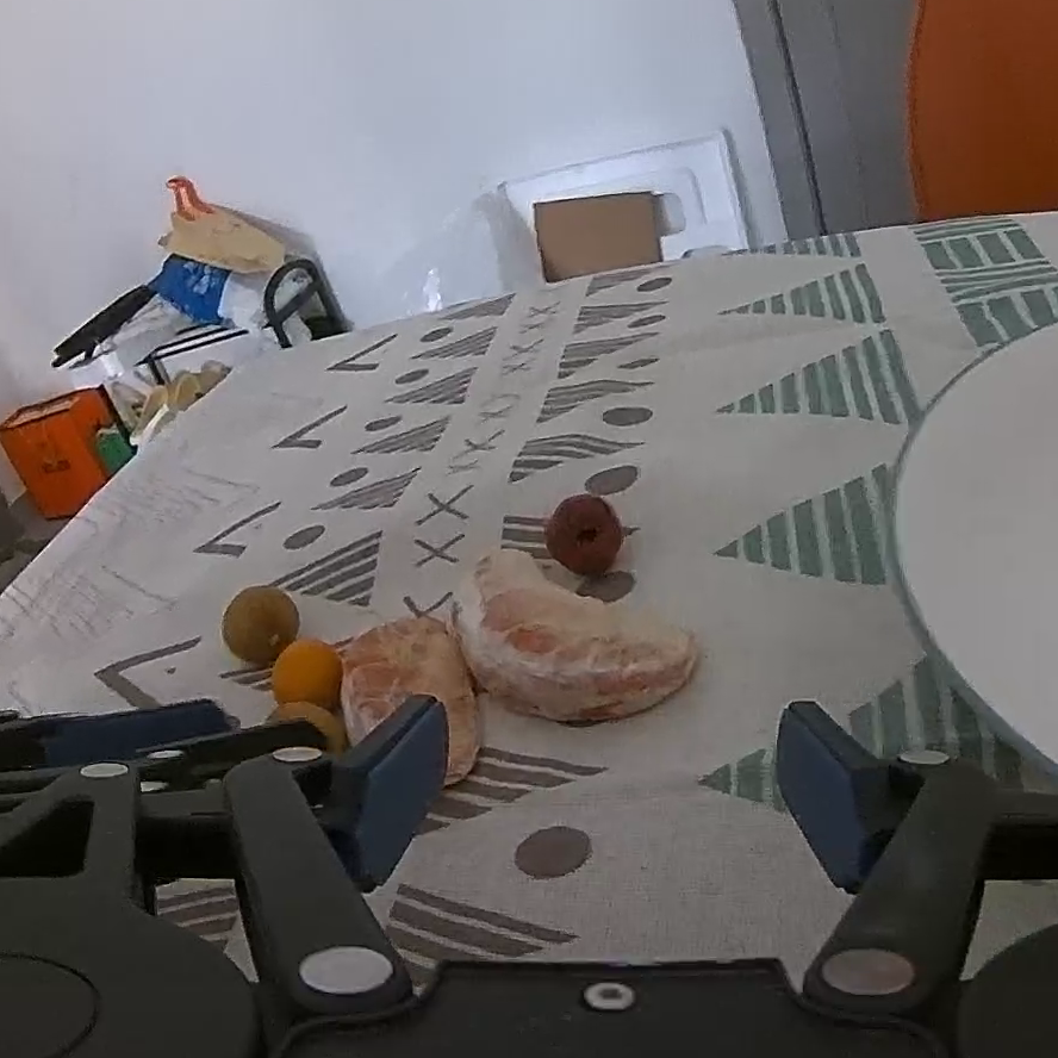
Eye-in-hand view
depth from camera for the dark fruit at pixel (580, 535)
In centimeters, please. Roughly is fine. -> About 27 centimeters.
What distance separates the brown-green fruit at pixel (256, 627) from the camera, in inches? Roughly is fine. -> About 11 inches.
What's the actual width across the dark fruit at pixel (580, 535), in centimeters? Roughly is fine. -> About 2 centimeters.
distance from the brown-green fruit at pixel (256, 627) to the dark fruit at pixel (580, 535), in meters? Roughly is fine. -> About 0.11 meters.
